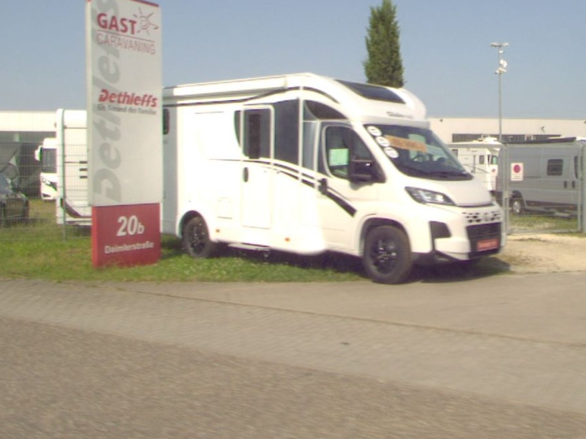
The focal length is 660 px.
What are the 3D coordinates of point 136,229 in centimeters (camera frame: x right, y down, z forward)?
(-238, 13, 1049)

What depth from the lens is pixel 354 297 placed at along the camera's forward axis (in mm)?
7469

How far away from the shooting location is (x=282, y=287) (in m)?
8.16

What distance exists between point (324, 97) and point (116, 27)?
135 inches

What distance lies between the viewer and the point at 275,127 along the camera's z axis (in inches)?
375

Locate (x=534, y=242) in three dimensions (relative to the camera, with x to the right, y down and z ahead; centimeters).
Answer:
(501, 47, 1317)

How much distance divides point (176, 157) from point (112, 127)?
150cm

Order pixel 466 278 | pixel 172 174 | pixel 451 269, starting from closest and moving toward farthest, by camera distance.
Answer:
pixel 466 278, pixel 451 269, pixel 172 174

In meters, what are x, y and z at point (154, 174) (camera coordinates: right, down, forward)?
(-2.17, -0.71, 10.74)

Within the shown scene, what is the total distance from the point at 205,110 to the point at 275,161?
1.83 meters

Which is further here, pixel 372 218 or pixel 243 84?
pixel 243 84

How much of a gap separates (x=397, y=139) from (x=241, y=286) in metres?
2.81

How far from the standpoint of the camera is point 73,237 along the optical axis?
14.5 meters

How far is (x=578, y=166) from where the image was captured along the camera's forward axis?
15.3m

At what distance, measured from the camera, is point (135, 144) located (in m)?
10.4

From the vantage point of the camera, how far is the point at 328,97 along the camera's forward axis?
8892 millimetres

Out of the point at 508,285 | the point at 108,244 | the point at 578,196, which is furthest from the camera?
the point at 578,196

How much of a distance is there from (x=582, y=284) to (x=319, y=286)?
3279 millimetres

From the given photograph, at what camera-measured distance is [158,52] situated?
1064cm

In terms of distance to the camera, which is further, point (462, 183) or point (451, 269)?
point (451, 269)

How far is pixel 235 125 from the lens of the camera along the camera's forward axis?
400 inches

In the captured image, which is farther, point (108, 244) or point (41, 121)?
point (41, 121)

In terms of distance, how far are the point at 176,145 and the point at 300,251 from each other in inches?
131
